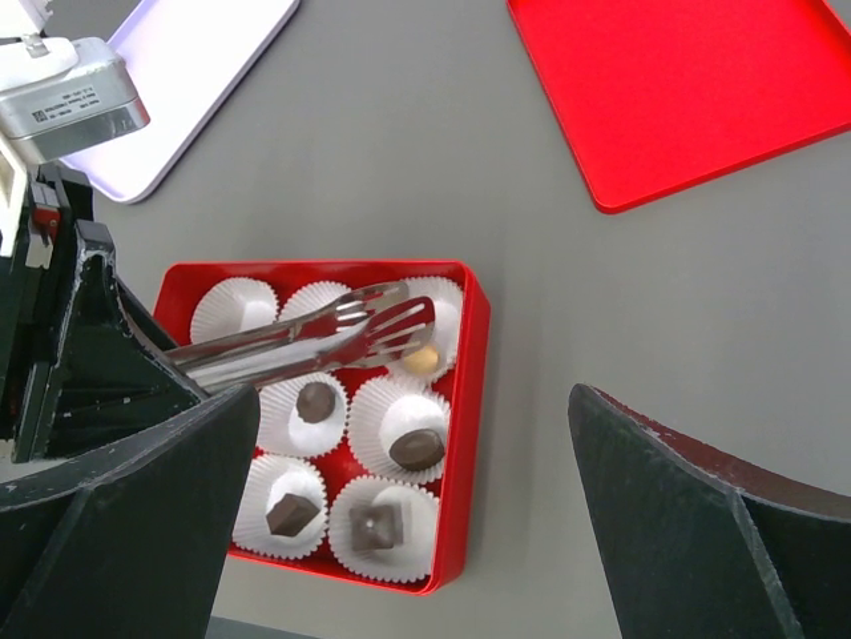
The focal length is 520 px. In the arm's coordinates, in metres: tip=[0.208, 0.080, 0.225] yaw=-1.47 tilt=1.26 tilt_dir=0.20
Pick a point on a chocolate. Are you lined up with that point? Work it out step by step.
Chocolate: at (418, 451)
Going straight down, the gripper lands at: (516, 470)
Offset right in the image: about -0.062 m
Offset up in the image: about 0.012 m
Image right, in the arm's axes = (cos(yaw), sin(yaw)) = (cos(-1.47), sin(-1.47)) = (0.101, -0.995)
Image up, in the arm's axes = (-sin(yaw), cos(yaw)) = (0.995, 0.101)
Move = offset right * image right + offset up * image up = -0.062 * (0.101, -0.995) + 0.012 * (0.995, 0.101) = (0.006, 0.063) m
New position = tip + move = (0.208, 0.080) + (0.006, 0.063) = (0.214, 0.143) m
Distance to move = sqrt(0.006^2 + 0.063^2) = 0.063 m
Lined up (within 0.02 m)? 0.063 >= 0.02, so no
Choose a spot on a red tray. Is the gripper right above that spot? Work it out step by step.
Red tray: at (188, 282)
Going straight down, the gripper lands at: (516, 470)
Offset right in the image: about -0.249 m
Offset up in the image: about 0.150 m
Image right, in the arm's axes = (cos(yaw), sin(yaw)) = (cos(-1.47), sin(-1.47)) = (0.101, -0.995)
Image up, in the arm's axes = (-sin(yaw), cos(yaw)) = (0.995, 0.101)
Move = offset right * image right + offset up * image up = -0.249 * (0.101, -0.995) + 0.150 * (0.995, 0.101) = (0.124, 0.263) m
New position = tip + move = (0.208, 0.080) + (0.124, 0.263) = (0.332, 0.343) m
Distance to move = sqrt(0.124^2 + 0.263^2) = 0.291 m
Lined up (within 0.02 m)? 0.291 >= 0.02, so no
